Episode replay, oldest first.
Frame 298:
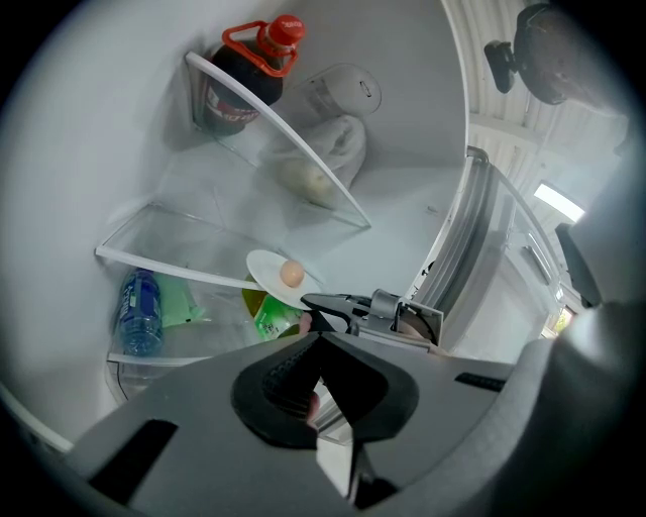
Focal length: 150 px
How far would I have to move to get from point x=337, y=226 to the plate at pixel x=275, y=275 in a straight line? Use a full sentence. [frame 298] The distance separating point x=337, y=226 and the plate at pixel x=275, y=275 is roughly 227 mm.
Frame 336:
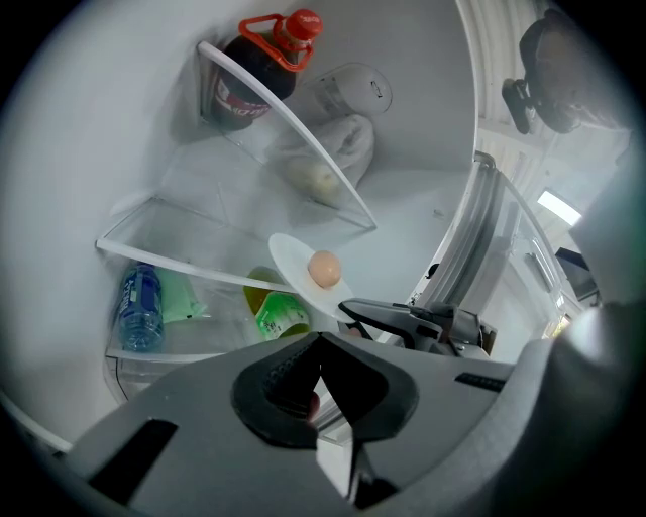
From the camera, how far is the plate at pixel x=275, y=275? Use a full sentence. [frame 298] The range from the camera to the plate at pixel x=275, y=275 is 250 mm.
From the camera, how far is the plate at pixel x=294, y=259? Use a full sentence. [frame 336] The camera sees the plate at pixel x=294, y=259 at a depth of 189 mm.
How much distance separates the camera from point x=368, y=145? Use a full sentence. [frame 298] The z-distance from the camera to point x=368, y=145 is 345 mm.
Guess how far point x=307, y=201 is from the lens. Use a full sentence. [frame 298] Point x=307, y=201 lies at roughly 492 mm from the camera.
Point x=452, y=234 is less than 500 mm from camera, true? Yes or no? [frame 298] Yes
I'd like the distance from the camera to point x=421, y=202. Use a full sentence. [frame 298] The distance from the camera to point x=421, y=202 is 289 mm.
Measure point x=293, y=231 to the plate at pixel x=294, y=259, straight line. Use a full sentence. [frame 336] The distance from point x=293, y=231 to the plate at pixel x=294, y=259 is 345 mm.
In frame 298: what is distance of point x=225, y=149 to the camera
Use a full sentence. Along the camera's viewing axis, point x=225, y=149 is 296 mm out.
